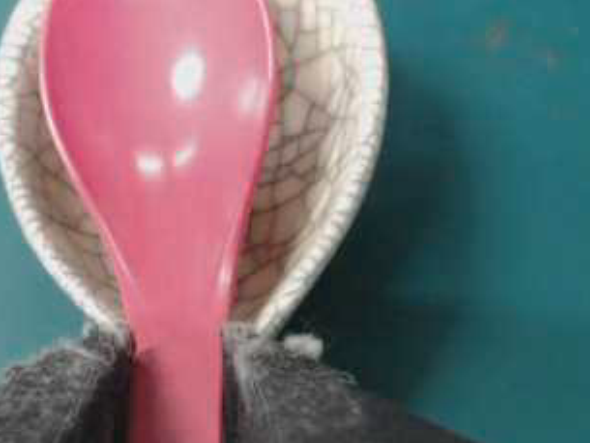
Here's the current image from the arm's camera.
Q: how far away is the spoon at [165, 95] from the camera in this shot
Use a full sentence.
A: The spoon at [165, 95] sits 190 mm from the camera.
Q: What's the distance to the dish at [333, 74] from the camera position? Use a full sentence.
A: In this image, the depth of the dish at [333, 74] is roughly 204 mm.
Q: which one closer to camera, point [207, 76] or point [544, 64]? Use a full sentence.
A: Between point [207, 76] and point [544, 64], the one closer to the camera is point [207, 76].
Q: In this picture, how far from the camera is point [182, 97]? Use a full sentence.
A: The photo places point [182, 97] at a depth of 189 mm.
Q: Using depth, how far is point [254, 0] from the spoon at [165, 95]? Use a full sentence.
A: In the real scene, point [254, 0] and the spoon at [165, 95] are separated by 20 mm, point to point.
